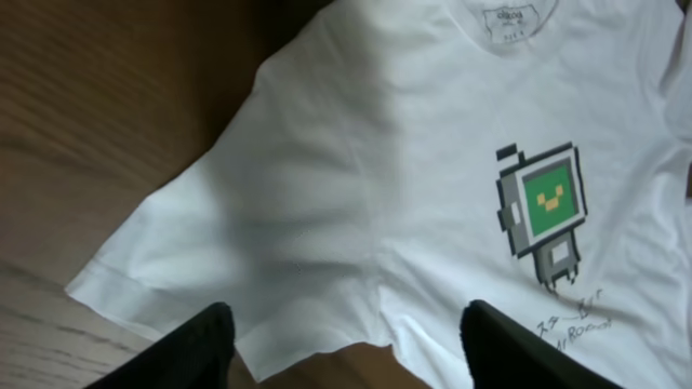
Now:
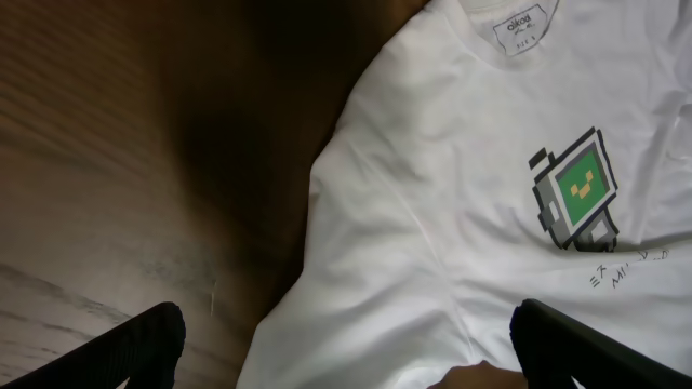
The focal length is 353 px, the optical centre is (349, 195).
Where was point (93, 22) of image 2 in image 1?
[111, 36]
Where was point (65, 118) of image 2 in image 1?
[82, 127]
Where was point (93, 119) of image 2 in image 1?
[108, 128]
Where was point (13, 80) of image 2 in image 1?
[35, 92]
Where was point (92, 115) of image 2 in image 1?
[107, 124]
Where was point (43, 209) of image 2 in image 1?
[59, 214]
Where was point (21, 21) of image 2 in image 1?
[44, 36]
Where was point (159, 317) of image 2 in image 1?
on the gripper
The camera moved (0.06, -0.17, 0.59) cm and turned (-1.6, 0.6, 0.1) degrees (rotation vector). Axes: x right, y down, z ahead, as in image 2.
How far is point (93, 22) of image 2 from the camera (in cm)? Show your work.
Match in image 1: (111, 36)
Lens distortion: small
With the camera's turn undone = (111, 36) rotated by (1.6, -0.6, -0.1) degrees = (102, 23)
Shift in x = 102 - 93 = 9 px, too small to triangulate
Estimated depth ≈ 18.5 cm
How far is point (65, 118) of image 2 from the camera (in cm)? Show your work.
Match in image 1: (82, 127)
Lens distortion: small
With the camera's turn undone = (82, 127) rotated by (1.6, -0.6, -0.1) degrees = (74, 117)
Shift in x = 74 - 65 = 9 px, too small to triangulate
Estimated depth ≈ 18.2 cm
